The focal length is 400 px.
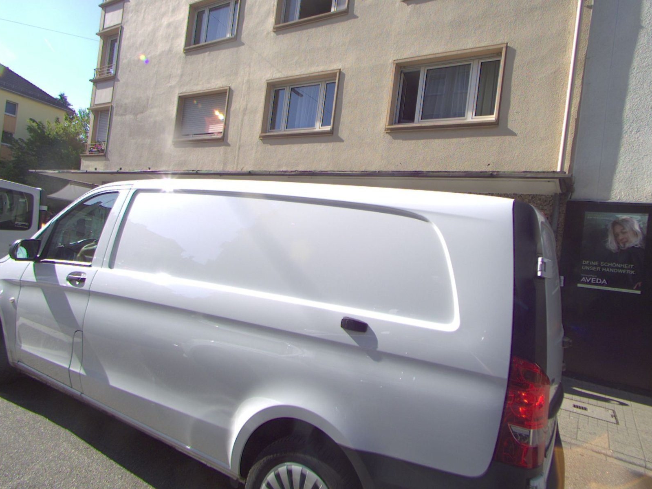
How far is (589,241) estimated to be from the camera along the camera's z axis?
632cm

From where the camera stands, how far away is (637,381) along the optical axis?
5747 mm

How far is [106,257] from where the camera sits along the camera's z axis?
2875mm

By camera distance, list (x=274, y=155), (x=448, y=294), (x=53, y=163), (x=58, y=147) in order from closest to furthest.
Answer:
(x=448, y=294)
(x=274, y=155)
(x=58, y=147)
(x=53, y=163)

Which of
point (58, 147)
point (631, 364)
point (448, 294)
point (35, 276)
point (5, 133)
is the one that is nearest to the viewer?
point (448, 294)

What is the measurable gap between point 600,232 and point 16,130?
162 ft

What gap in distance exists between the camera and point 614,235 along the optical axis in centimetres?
613

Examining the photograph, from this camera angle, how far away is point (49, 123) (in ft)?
140

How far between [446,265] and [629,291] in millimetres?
6090

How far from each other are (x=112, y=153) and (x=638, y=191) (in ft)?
50.2

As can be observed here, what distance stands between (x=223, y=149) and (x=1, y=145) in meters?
39.9

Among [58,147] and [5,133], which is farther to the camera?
[5,133]

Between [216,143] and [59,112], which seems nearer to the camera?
[216,143]

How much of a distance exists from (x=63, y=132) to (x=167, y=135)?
103 feet

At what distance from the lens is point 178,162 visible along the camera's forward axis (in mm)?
12572

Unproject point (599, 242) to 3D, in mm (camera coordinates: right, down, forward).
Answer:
(4388, -35, 6223)

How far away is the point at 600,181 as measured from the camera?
6.32 m

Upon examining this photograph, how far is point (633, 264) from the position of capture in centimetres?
594

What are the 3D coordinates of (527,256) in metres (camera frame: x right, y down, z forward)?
(0.76, 0.05, 1.46)

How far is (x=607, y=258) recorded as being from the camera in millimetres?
6148

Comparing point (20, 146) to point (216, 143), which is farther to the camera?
point (20, 146)

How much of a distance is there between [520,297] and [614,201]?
6.20 m

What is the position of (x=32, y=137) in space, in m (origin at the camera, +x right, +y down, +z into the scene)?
(-28.83, -10.11, 41.61)
